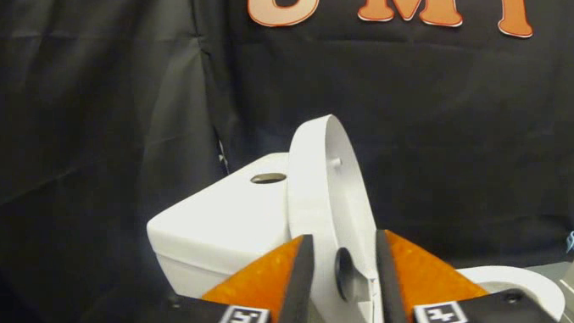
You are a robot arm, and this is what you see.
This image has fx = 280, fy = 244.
The z-distance from the camera to the spot at pixel (231, 51) is 990 millimetres.
The z-distance from the camera to the spot at pixel (445, 79) is 781 millimetres.
The z-distance from the camera to the spot at pixel (481, 214) is 898 millimetres.
The z-distance from the camera to the spot at pixel (570, 28) is 525 millimetres.
The z-distance from the camera to the spot at pixel (514, 35) is 643 millimetres.
